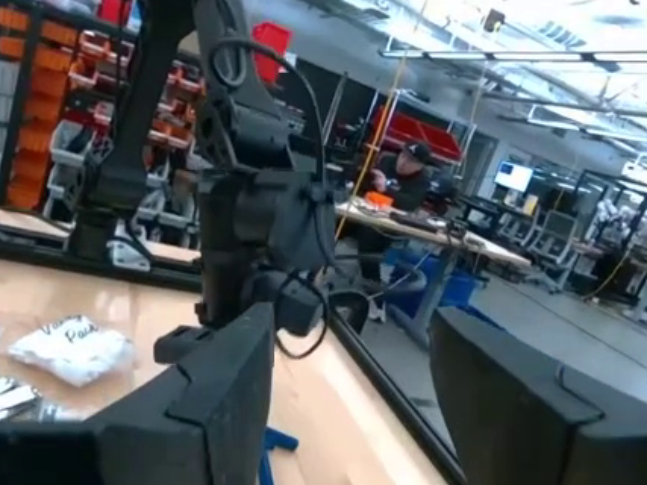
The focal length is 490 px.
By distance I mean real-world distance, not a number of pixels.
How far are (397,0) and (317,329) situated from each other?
504.6cm

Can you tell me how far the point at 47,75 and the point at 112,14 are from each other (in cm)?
45.0

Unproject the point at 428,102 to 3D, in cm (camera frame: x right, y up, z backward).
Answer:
(117.8, 159.2, -560.0)

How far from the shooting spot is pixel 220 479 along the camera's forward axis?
64 mm

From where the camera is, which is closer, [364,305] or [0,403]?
[0,403]

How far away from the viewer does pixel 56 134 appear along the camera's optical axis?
2.186 metres

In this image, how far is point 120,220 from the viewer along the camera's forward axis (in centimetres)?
66.8

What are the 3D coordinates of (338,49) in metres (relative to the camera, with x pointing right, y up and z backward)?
(0.157, 2.096, -5.296)

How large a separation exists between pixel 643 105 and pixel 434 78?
7.599 ft

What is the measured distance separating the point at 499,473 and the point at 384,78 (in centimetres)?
573.6

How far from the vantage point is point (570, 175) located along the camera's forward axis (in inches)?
224.68

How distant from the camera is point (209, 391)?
0.065 meters

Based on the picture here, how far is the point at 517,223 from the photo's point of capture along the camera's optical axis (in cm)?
562.1

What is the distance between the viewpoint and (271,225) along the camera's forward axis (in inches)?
14.03

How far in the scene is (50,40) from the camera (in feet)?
7.285

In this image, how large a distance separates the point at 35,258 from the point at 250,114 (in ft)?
1.277

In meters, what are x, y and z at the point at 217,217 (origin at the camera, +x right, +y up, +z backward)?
(-0.088, 0.021, -0.402)

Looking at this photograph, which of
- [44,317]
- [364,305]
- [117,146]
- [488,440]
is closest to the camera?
[488,440]

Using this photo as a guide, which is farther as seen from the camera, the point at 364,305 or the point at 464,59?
the point at 464,59

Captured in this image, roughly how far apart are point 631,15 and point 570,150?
60.24 inches

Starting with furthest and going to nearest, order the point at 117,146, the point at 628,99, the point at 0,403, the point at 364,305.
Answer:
the point at 628,99 → the point at 364,305 → the point at 117,146 → the point at 0,403

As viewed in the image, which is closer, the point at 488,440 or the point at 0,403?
the point at 488,440

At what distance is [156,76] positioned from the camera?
56.7 cm
